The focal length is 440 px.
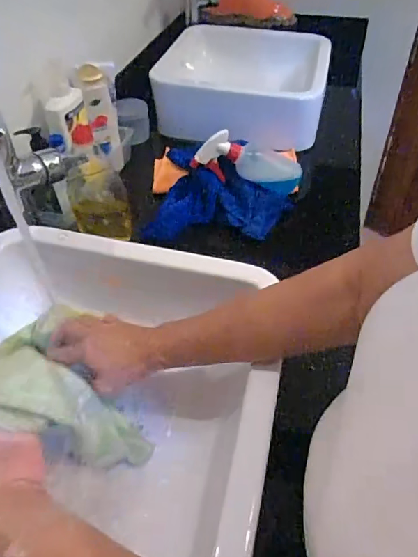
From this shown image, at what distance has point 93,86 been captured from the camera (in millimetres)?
767

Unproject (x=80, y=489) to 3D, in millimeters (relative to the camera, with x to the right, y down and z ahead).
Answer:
(-129, 210, 470)

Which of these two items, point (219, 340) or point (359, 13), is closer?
point (219, 340)

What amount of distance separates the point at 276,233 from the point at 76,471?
498 mm

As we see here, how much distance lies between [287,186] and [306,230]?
3.51 inches

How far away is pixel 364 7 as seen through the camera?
126.8 centimetres

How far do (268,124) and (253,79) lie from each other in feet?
0.895

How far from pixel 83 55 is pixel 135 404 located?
115.4 cm

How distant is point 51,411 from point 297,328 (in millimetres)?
238

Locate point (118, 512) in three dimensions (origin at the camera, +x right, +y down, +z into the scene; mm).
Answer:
(-87, 225, 456)

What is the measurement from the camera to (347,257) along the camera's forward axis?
1.326ft

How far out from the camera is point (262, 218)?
0.796 meters

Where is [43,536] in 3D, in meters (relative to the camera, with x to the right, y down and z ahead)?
(-0.113, 0.175, 0.323)

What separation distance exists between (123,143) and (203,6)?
1.932 ft

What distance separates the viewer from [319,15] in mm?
1287

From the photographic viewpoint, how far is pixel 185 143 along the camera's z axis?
1.030 meters

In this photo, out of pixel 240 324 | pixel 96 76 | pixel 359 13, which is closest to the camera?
pixel 240 324

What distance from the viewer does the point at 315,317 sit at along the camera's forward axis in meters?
0.415

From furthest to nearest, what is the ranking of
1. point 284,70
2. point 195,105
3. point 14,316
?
point 284,70 > point 195,105 > point 14,316

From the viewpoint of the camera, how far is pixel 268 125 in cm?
93.0

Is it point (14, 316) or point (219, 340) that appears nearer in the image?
point (219, 340)

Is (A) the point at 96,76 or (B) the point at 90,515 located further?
(A) the point at 96,76

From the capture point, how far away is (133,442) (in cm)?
50.4
